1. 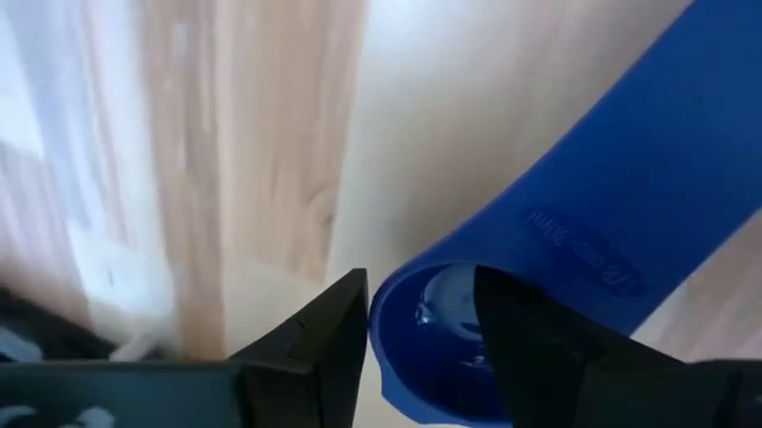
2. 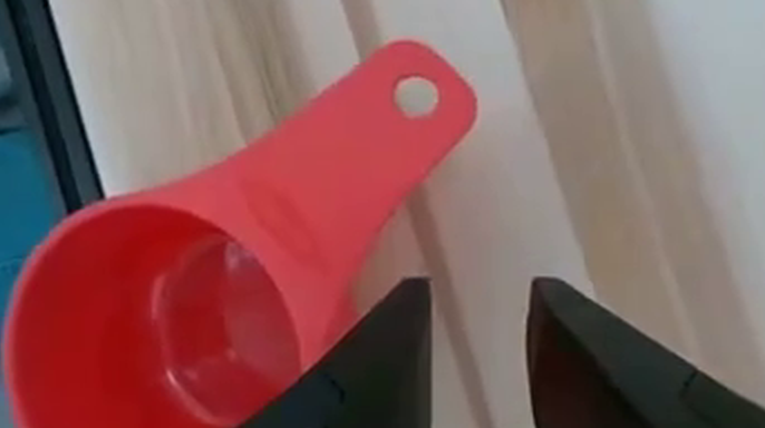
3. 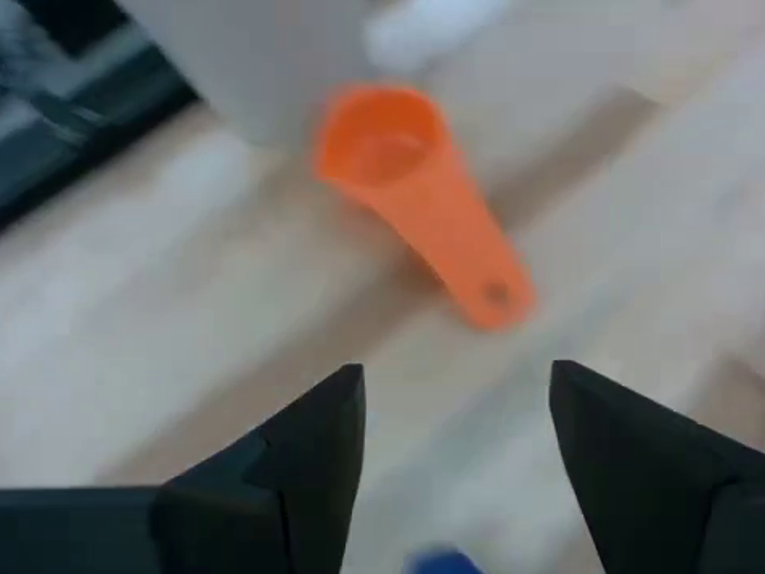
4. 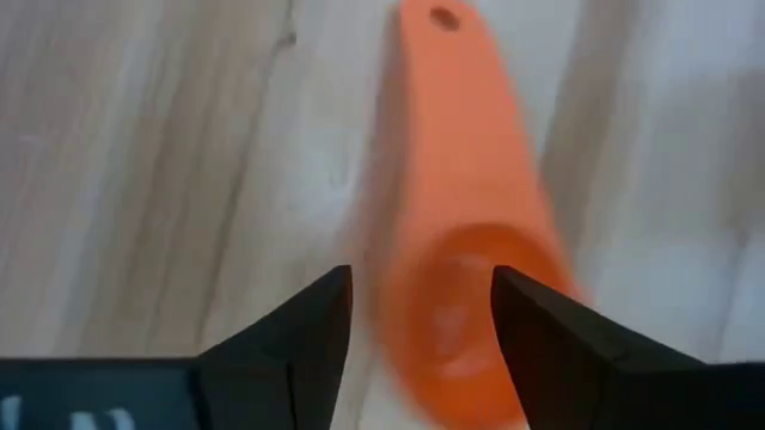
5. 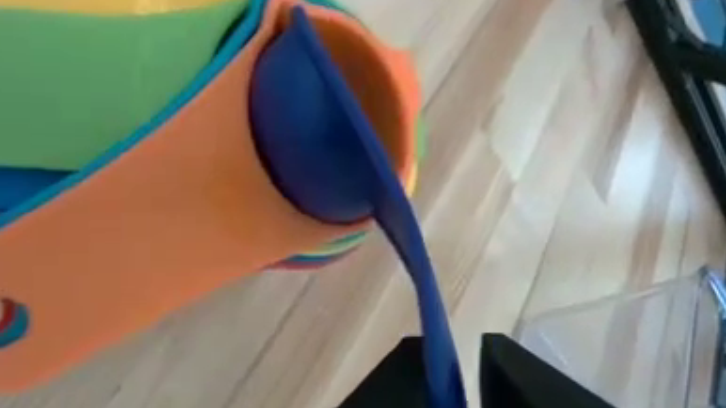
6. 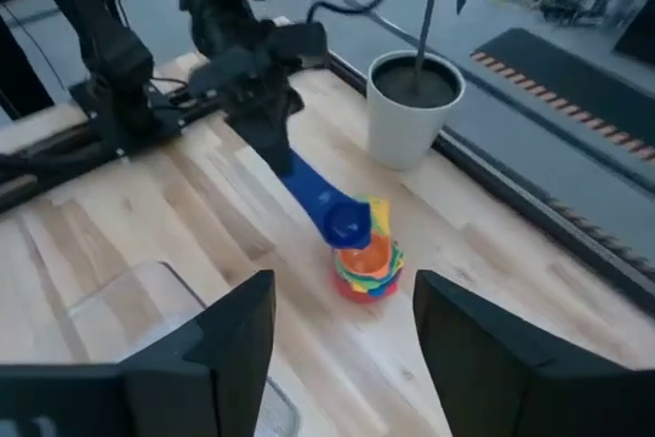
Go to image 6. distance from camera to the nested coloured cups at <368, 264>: 46.6cm
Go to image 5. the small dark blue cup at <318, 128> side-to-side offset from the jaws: Left by 2.8cm
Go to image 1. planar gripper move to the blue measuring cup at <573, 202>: Right by 2.9cm, up by 3.1cm
